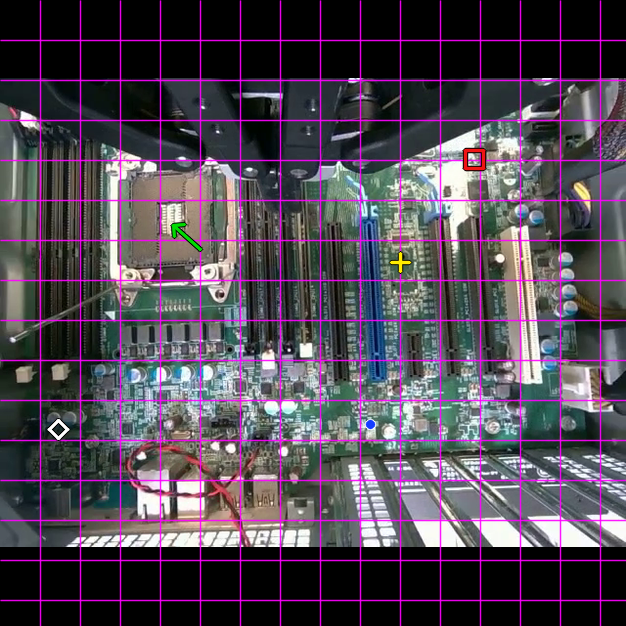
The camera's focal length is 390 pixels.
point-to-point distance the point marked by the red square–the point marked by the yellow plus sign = 77 mm
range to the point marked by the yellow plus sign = 227 mm
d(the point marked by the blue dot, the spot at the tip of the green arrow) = 164 mm
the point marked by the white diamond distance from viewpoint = 224 mm
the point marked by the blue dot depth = 220 mm
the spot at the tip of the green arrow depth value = 229 mm
